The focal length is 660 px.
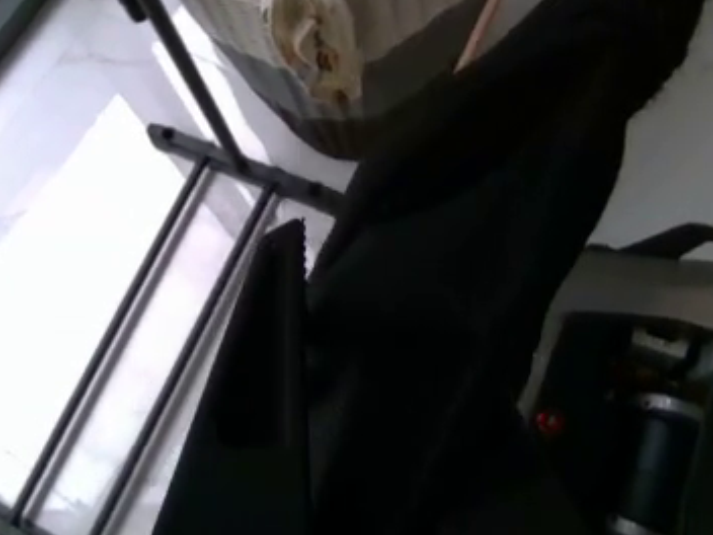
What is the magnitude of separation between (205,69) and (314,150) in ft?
0.98

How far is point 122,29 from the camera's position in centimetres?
132.7

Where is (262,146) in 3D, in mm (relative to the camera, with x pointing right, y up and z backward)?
(-182, 225, -1222)

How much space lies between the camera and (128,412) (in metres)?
1.07

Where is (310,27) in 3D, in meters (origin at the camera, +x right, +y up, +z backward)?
(-0.054, 0.264, -0.722)

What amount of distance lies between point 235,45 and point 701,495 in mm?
758

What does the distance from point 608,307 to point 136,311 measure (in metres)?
0.75

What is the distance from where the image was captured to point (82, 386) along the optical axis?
1.07m

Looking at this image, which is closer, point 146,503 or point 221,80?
point 146,503

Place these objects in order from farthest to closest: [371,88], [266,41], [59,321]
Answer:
[59,321] > [371,88] > [266,41]

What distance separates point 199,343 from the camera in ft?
3.58

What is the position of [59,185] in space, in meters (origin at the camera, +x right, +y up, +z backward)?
(-0.580, 0.159, -1.220)

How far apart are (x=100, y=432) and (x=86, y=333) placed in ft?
0.58

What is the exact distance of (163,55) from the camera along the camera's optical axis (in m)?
1.30

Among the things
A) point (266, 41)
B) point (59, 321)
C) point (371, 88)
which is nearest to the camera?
point (266, 41)

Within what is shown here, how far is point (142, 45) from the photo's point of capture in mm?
1311

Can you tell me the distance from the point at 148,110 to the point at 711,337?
1011mm

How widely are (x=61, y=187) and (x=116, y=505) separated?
23.82 inches

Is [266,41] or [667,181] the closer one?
[266,41]

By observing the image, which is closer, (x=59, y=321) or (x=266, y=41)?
(x=266, y=41)

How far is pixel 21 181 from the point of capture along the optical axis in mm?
1229

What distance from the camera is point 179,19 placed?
4.345 ft

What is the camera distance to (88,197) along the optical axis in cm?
120.8
